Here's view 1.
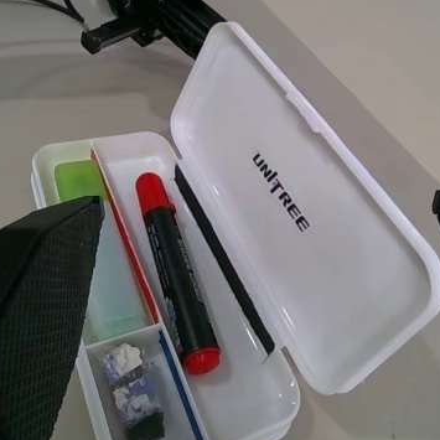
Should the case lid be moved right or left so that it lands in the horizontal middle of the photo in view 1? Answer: left
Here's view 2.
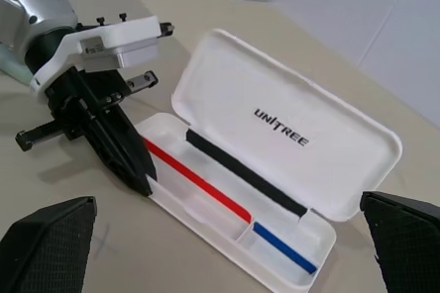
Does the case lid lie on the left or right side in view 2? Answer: right
